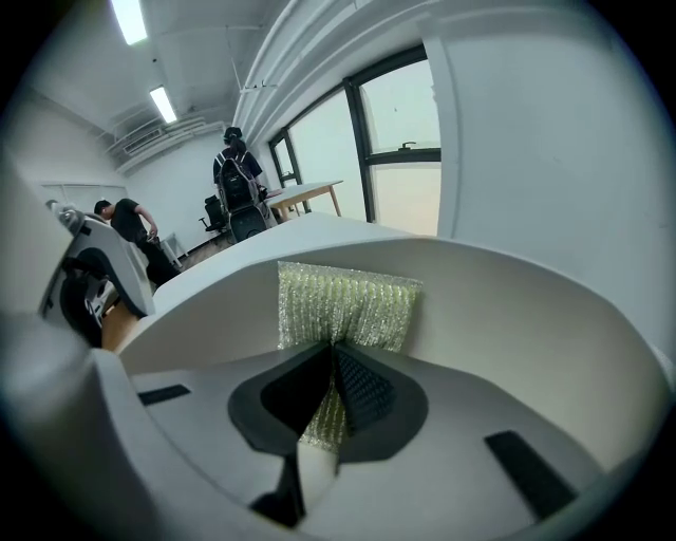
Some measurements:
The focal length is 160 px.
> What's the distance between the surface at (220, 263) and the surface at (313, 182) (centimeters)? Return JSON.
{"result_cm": 251.5}
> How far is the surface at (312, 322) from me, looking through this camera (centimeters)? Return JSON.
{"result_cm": 11.9}
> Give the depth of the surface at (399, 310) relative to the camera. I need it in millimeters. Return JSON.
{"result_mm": 115}
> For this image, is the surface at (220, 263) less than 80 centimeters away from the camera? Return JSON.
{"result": true}
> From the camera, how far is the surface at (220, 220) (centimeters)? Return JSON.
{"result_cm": 334.4}
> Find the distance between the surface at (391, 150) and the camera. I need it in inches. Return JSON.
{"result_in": 49.3}
